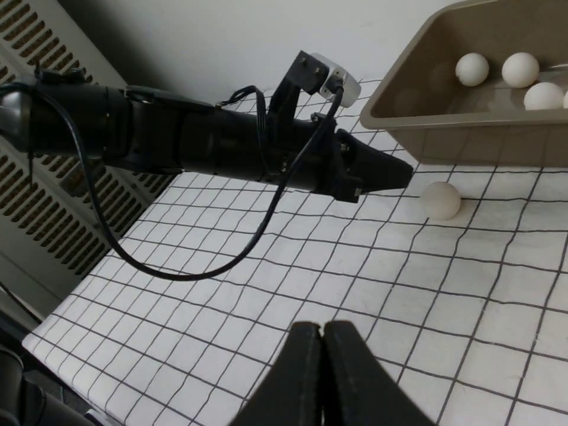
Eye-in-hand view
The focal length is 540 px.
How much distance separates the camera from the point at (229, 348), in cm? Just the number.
61.3
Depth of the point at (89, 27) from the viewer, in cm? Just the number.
133.6
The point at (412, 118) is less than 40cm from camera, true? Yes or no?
No.
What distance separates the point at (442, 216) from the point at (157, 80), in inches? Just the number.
38.4
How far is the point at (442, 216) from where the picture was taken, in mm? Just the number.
566
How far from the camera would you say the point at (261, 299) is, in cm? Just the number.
64.4
